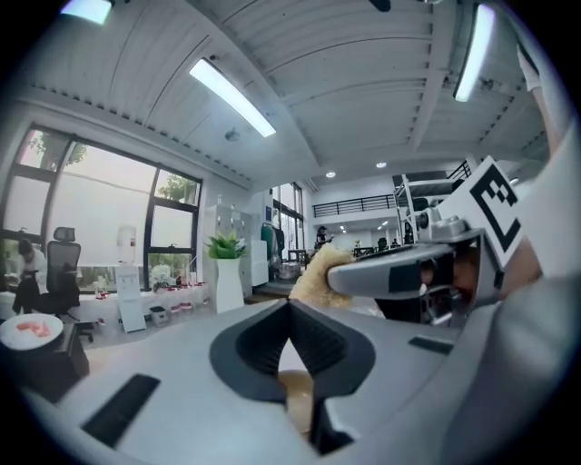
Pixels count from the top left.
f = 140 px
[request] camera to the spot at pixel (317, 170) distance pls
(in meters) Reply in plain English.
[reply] Estimated at 2.80 metres.
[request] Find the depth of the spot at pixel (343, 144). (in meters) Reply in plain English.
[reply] 2.24 metres, roughly.
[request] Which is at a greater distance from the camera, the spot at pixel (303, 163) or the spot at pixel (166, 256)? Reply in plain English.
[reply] The spot at pixel (303, 163) is the farther one.
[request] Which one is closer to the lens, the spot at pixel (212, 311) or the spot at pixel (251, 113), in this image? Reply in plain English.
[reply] The spot at pixel (251, 113) is closest.
